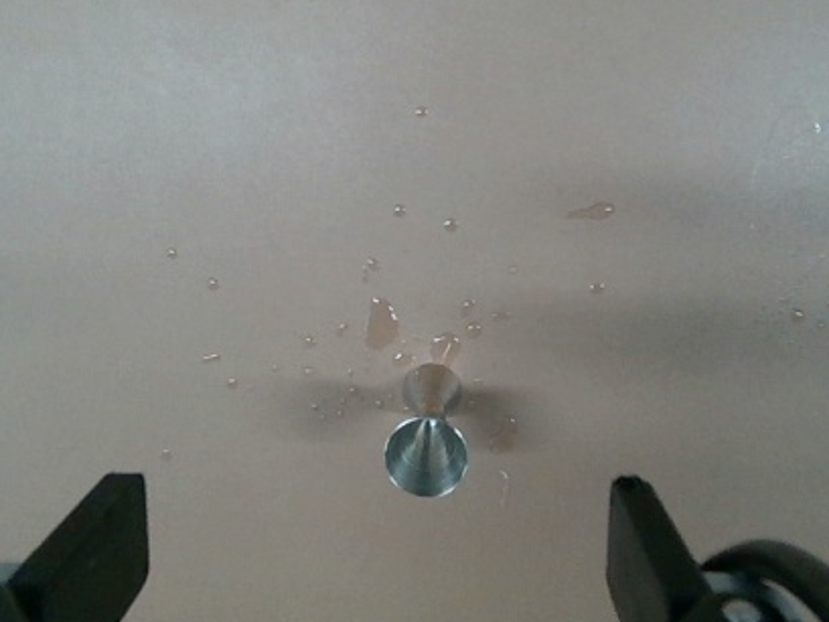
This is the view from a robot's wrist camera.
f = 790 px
From the viewpoint of this photo, the polished silvery metal cone-shaped cup seen at (x=432, y=469) is 45 centimetres away.
